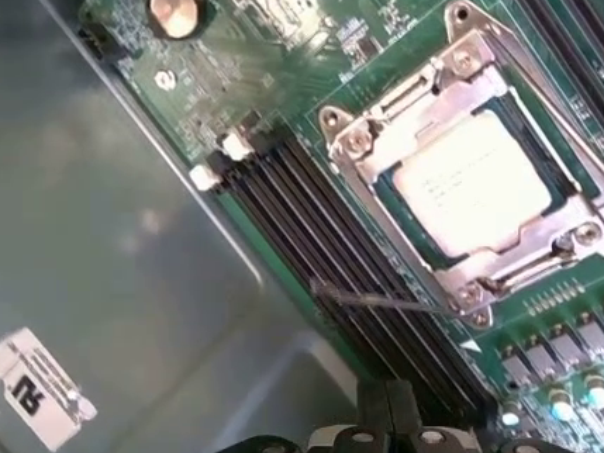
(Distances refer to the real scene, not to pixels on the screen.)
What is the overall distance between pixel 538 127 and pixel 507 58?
0.023m

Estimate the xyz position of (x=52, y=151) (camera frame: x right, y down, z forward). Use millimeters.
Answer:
(-82, -25, 189)

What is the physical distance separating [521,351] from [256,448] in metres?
0.137

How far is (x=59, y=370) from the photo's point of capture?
0.152 metres

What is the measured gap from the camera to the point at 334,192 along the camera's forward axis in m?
0.209

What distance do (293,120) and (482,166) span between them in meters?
0.071

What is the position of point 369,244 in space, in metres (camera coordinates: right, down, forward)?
(0.026, 0.007, 0.209)

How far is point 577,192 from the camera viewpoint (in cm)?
17.2

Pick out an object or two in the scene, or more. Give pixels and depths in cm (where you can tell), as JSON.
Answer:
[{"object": "case wall", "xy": [57, 206], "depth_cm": 17.9}, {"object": "thin wire locking lever", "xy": [370, 300]}, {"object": "cpu cover", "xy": [373, 134], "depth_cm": 19.2}]

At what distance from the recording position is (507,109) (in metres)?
0.172

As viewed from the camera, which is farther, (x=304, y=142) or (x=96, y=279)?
(x=304, y=142)

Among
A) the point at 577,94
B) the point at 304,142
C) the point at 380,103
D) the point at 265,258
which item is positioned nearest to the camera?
the point at 577,94

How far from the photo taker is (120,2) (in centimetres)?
21.7

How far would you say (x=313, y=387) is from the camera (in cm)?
22.6

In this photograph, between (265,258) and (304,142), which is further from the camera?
(265,258)

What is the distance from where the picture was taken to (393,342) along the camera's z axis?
0.740 ft

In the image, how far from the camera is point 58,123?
0.647 ft
